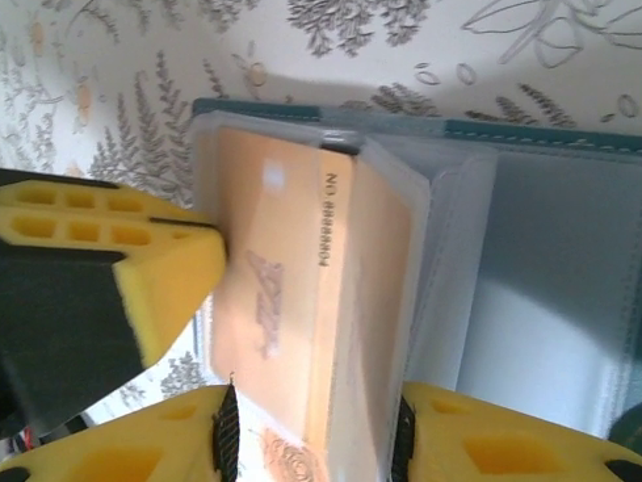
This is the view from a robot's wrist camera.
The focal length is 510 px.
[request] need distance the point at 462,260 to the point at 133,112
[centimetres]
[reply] My estimate is 16.2 centimetres.
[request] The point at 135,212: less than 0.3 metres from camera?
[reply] yes
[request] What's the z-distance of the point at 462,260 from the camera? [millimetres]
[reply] 118 millimetres, roughly.
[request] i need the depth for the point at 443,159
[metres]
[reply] Depth: 0.112 metres.
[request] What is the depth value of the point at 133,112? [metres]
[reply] It's roughly 0.216 metres from the lens.
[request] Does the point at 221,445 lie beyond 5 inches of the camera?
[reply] no
